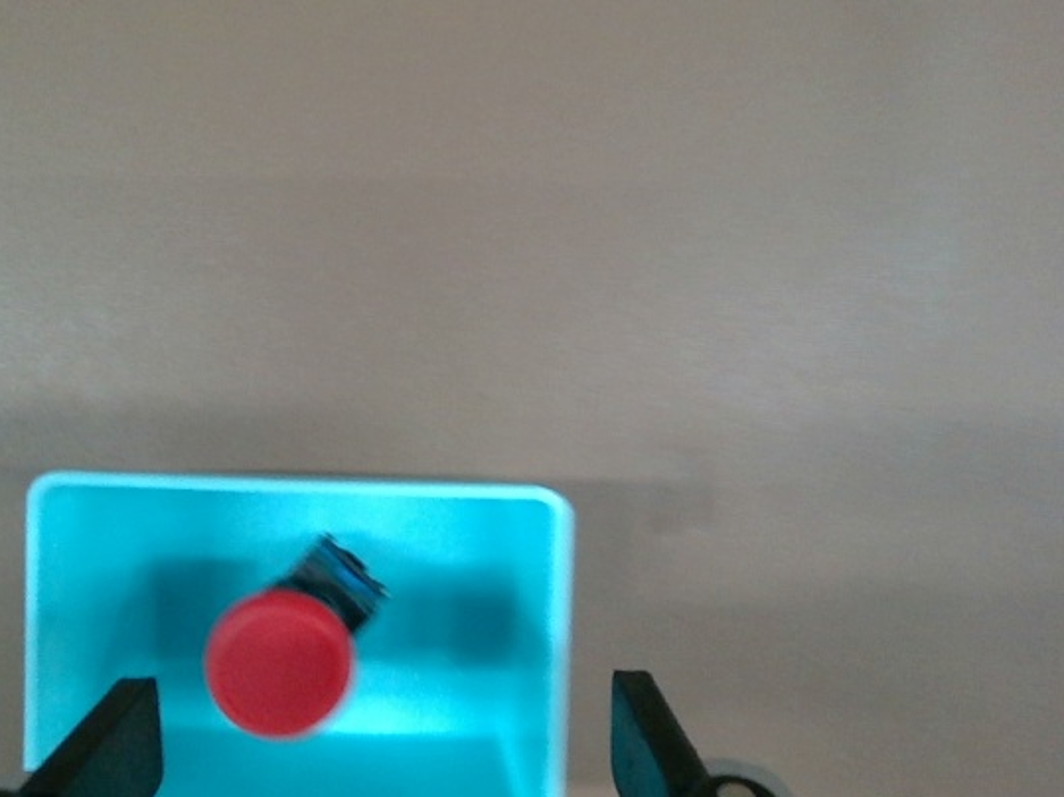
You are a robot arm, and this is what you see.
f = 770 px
Of the red button and the cyan box, the one nearer the lens is the red button.
Width-wise, the red button comes in at 3.6 cm.
